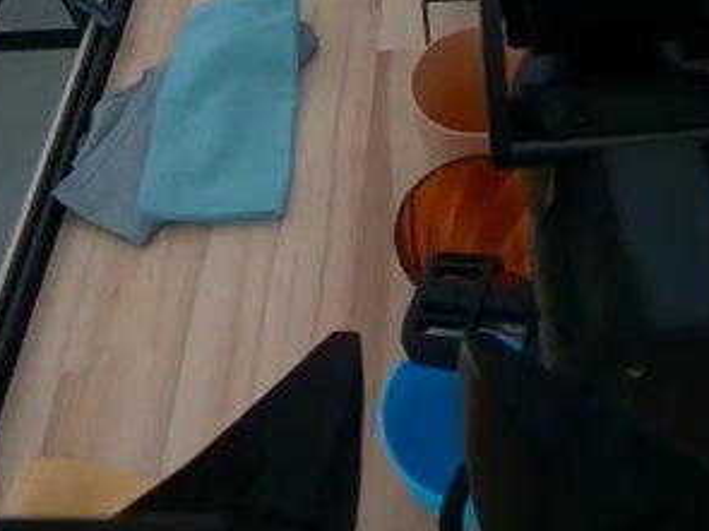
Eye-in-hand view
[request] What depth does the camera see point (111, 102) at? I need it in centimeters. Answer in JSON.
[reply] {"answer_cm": 67.8}
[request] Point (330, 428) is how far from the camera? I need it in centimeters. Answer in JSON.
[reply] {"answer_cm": 7.6}
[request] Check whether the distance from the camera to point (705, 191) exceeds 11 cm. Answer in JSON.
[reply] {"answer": true}
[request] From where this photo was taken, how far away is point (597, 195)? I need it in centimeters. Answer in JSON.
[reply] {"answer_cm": 18.4}
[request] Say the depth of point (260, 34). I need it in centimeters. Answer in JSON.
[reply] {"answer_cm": 65.0}
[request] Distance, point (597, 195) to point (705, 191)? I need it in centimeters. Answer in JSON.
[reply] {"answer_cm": 2.4}
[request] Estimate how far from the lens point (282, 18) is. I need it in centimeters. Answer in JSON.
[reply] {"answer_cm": 65.1}
